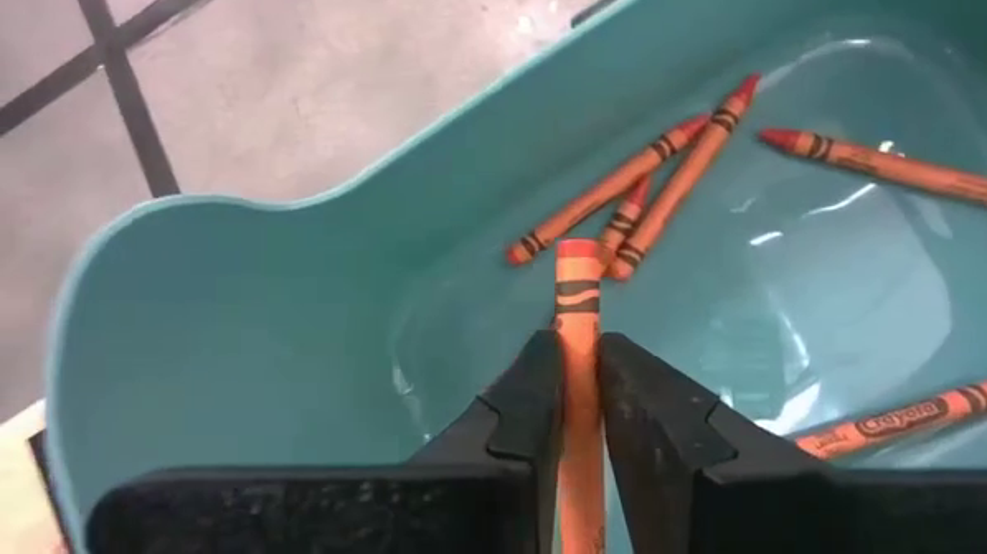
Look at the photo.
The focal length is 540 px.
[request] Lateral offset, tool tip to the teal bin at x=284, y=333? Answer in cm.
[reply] Left: 8.1 cm
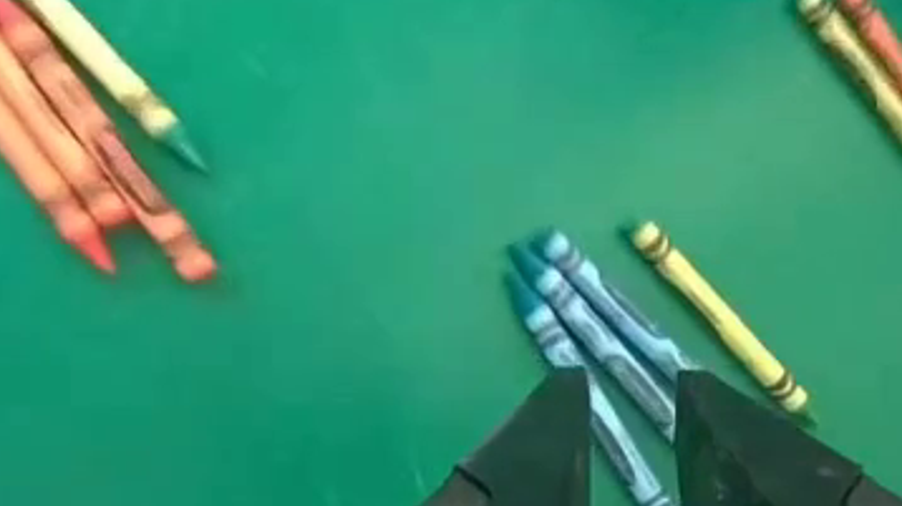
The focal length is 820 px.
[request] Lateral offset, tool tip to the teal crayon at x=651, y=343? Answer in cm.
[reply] Right: 1.7 cm
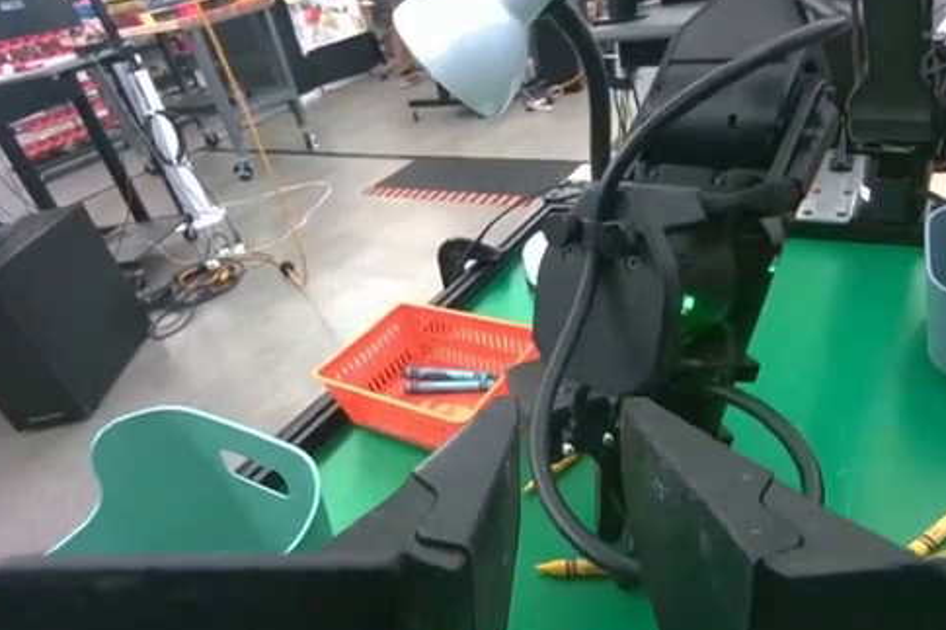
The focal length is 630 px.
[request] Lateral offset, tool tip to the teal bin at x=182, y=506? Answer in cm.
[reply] Left: 21.8 cm
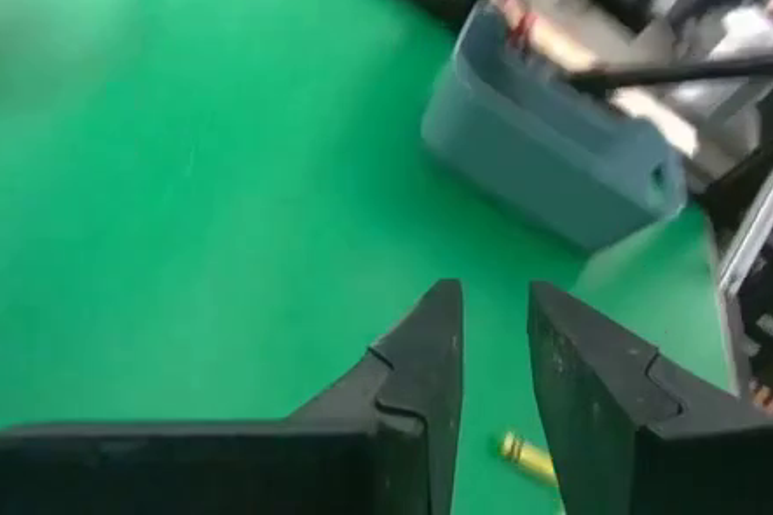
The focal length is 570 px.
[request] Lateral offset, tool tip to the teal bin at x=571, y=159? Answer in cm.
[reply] Right: 7.3 cm
